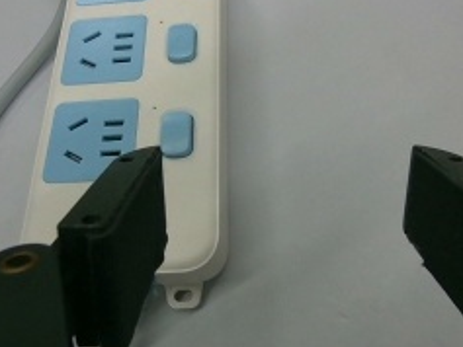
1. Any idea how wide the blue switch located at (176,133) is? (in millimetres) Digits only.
12
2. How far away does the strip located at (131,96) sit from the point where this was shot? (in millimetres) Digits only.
167
